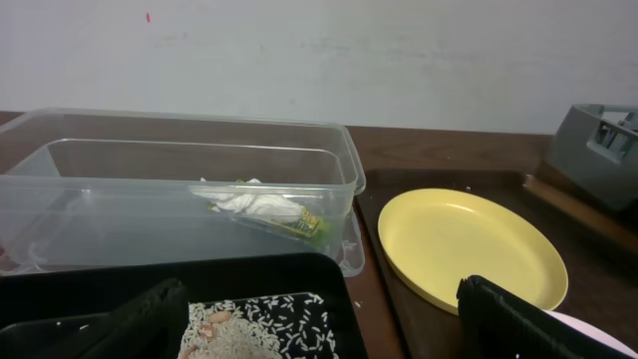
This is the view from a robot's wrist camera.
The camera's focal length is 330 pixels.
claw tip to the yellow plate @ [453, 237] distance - 304 mm
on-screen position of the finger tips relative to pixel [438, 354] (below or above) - above
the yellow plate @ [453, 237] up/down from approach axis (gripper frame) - 144 mm down
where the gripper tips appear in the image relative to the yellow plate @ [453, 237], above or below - below
